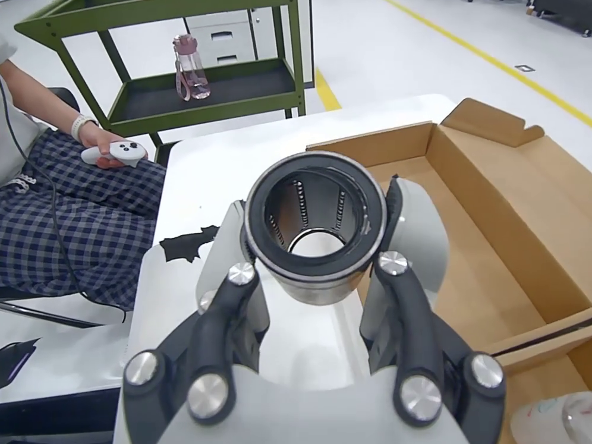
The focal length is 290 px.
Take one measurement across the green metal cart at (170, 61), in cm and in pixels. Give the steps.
True span ≈ 63.5 cm
Opposite edges: (70, 76), (300, 44)
Span in pixels = sqrt((300 - 70)^2 + (76 - 44)^2) = 232 px
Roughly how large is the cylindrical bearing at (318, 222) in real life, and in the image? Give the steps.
True span ≈ 5.4 cm
Opposite edges: (270, 168), (363, 272)
Span in pixels = sqrt((363 - 270)^2 + (272 - 168)^2) = 140 px
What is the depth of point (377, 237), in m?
0.101
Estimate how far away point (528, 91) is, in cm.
189.9
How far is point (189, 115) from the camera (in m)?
0.934
